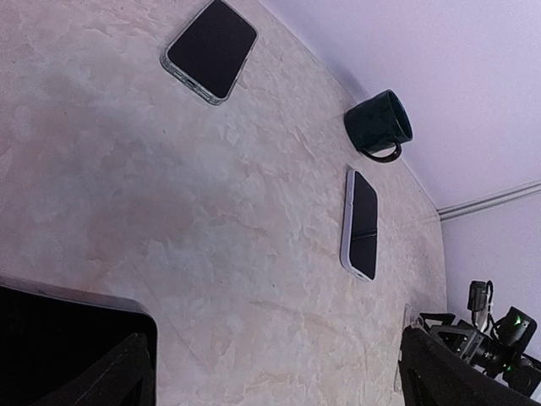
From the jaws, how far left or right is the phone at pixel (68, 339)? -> 11.2 cm left
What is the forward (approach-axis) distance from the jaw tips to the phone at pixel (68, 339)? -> 1.8 cm
